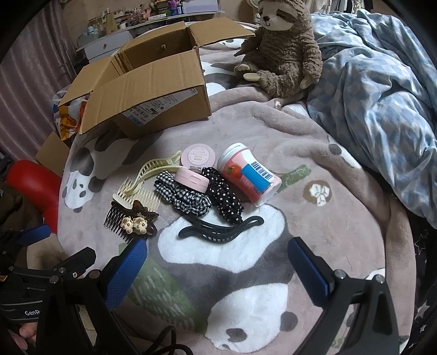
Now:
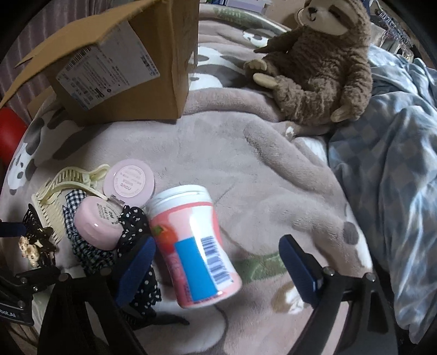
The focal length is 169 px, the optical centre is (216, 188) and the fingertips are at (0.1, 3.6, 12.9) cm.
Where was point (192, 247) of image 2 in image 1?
[250, 168]
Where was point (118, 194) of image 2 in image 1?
[195, 164]
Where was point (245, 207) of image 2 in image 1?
[267, 152]
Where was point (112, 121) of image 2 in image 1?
[163, 129]
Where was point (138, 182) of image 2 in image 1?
[204, 154]
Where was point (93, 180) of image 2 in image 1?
[173, 162]
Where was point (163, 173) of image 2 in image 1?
[215, 147]
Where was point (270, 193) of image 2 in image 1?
[278, 142]
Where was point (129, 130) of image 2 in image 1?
[180, 130]
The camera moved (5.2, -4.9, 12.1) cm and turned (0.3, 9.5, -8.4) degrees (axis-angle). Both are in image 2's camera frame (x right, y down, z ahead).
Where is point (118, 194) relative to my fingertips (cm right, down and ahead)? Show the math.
In image 1: (195, 164)
Lens distortion: too large to triangulate
Depth by eye ≈ 14.8 cm
Right of the camera ≈ -9.8 cm
Down from the camera ≈ 0.6 cm
From the fingertips = (right, down, depth) - fingertips = (-9.8, 0.6, 14.8) - (0.1, 3.6, 12.9) = (-9.9, -3.0, 1.9) cm
Would closing now pinch that exact spot? no
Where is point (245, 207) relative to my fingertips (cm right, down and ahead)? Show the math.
In image 1: (267, 152)
Lens distortion: too large to triangulate
Depth by eye ≈ 15.0 cm
Right of the camera = (x - centre x) · depth / focal length = (245 - 216) · 15.0 / 169 = 2.6 cm
Down from the camera = (y - centre y) · depth / focal length = (207 - 188) · 15.0 / 169 = 1.7 cm
From the fingertips = (right, down, depth) - fingertips = (2.6, 1.7, 15.0) - (0.1, 3.6, 12.9) = (2.5, -1.9, 2.1) cm
Would closing now pinch that exact spot? no
